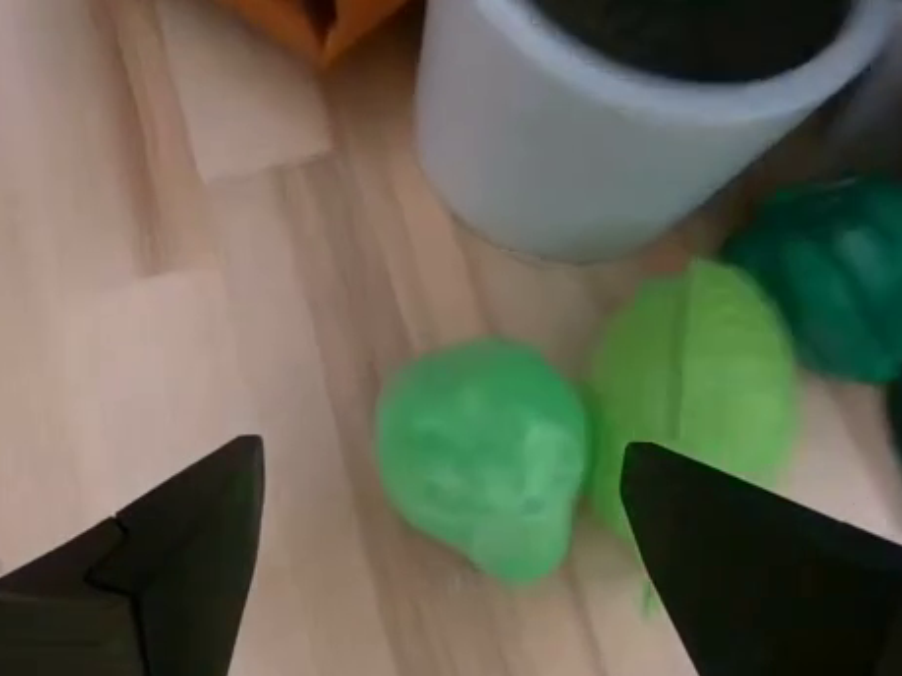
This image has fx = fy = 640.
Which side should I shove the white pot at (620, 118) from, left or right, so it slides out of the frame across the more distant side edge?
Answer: right
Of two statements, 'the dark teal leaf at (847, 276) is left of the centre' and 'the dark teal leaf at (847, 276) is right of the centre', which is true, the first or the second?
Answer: the second
